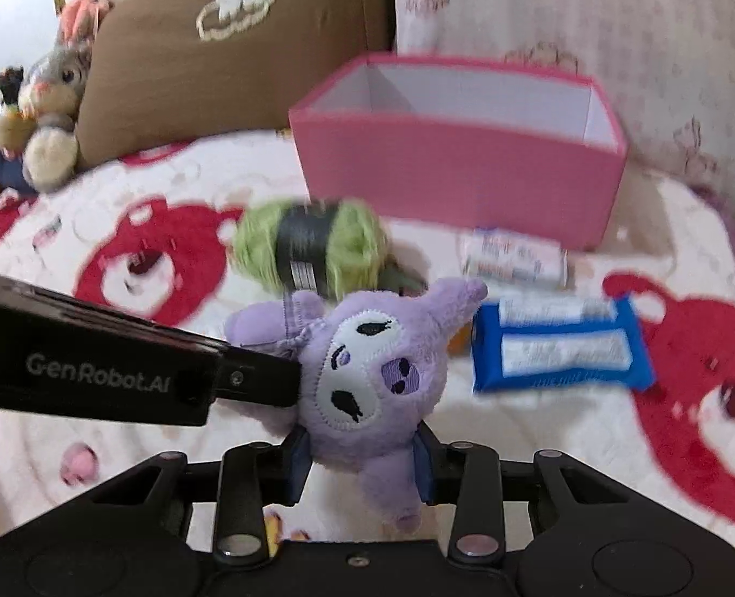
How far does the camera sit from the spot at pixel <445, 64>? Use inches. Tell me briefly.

Approximately 16.7 inches.

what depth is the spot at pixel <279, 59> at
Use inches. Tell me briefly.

18.6 inches or so.

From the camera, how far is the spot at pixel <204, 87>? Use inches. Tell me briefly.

About 20.5 inches.

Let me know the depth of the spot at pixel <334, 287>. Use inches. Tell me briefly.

Approximately 11.9 inches.

